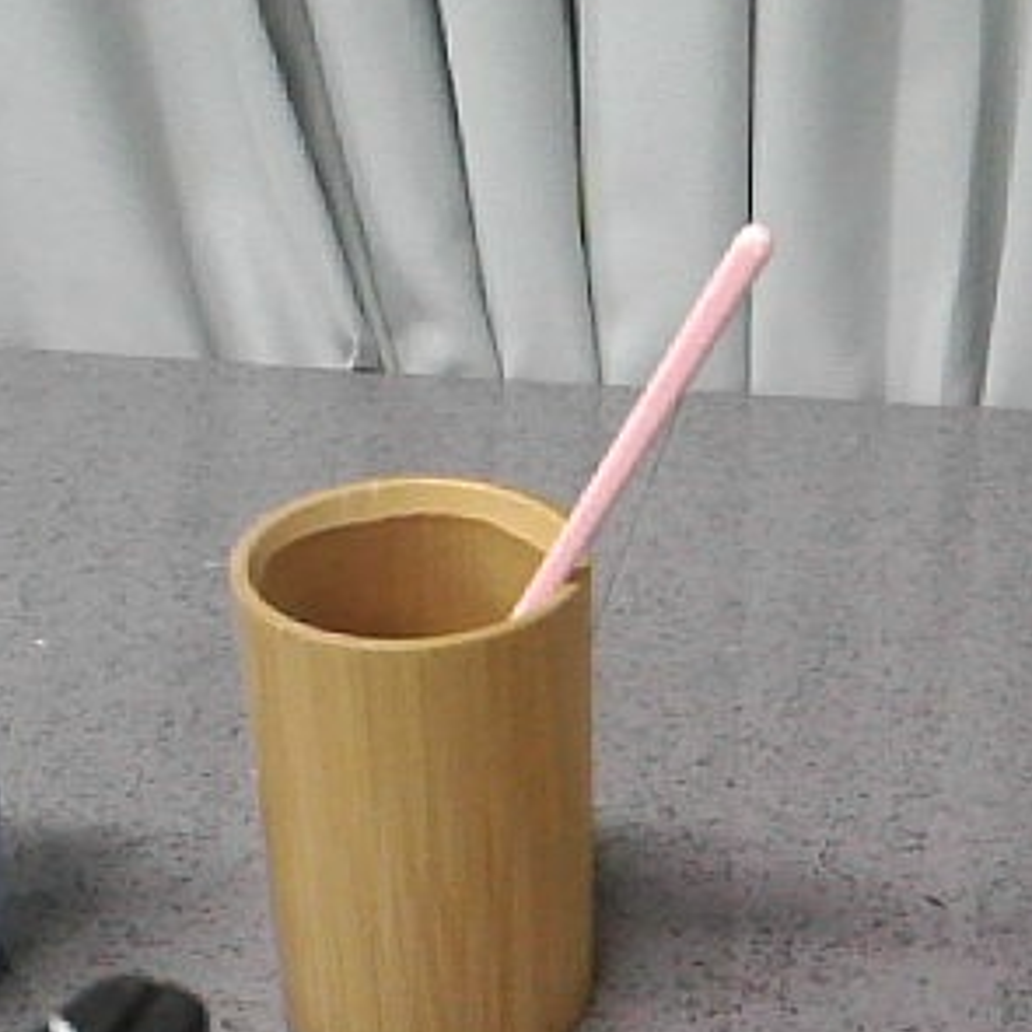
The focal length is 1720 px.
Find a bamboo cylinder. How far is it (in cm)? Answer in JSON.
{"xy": [421, 718], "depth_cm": 36.6}
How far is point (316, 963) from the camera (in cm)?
41.2
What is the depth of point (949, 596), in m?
0.643
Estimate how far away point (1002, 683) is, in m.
0.590
